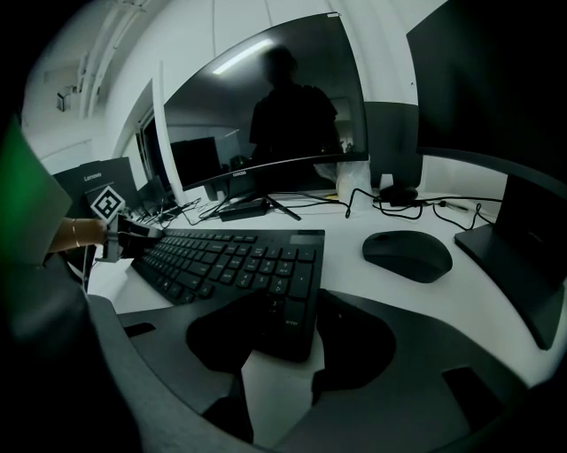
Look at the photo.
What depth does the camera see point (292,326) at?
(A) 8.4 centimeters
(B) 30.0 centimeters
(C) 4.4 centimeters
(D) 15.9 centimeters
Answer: (A) 8.4 centimeters
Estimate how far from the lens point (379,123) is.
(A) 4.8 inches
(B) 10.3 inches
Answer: (B) 10.3 inches
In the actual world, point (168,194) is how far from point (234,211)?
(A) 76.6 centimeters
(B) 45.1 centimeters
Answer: (A) 76.6 centimeters
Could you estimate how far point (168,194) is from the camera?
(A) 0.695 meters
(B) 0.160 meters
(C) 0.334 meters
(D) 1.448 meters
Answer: (A) 0.695 meters
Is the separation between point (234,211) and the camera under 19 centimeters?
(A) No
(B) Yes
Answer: (A) No
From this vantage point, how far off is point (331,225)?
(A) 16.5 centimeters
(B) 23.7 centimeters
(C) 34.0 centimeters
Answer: (B) 23.7 centimeters
